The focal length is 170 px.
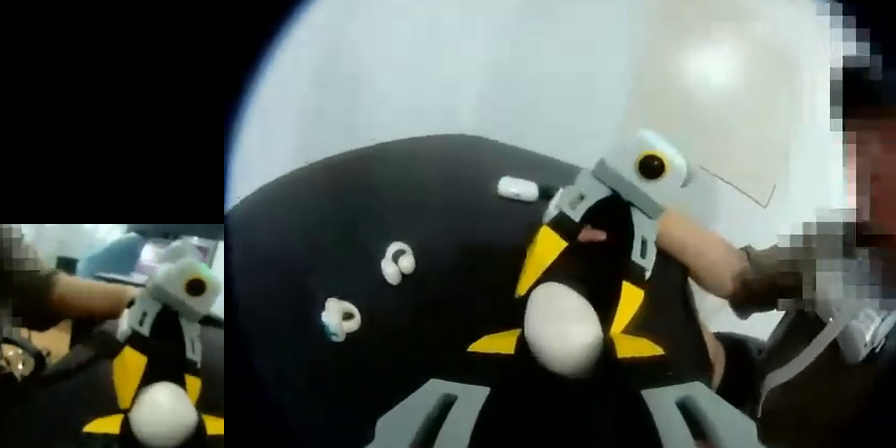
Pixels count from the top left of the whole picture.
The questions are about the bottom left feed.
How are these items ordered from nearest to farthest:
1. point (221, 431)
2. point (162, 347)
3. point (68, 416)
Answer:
point (221, 431), point (68, 416), point (162, 347)

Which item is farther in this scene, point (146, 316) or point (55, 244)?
point (55, 244)

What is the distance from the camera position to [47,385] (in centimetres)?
15.9

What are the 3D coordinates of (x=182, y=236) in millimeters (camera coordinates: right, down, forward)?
(295, -475, 658)

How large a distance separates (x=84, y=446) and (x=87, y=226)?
10.910ft

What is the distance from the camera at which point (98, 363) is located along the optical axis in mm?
218

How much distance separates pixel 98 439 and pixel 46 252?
3.63 metres

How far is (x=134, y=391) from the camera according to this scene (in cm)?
12.2

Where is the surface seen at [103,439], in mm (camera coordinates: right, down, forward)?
(-8, 52, 78)

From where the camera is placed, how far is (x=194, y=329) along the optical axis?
0.619 ft

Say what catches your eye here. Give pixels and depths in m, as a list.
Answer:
- smooth white oval charging case (163, 415): 0.090 m

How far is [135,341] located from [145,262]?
2.534ft

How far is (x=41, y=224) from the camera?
9.413 ft

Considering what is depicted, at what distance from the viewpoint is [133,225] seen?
33.26 inches

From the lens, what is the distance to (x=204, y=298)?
161 mm

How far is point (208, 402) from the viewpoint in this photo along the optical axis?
0.16 m

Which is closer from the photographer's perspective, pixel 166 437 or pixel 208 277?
pixel 166 437

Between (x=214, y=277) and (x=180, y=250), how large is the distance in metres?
0.05
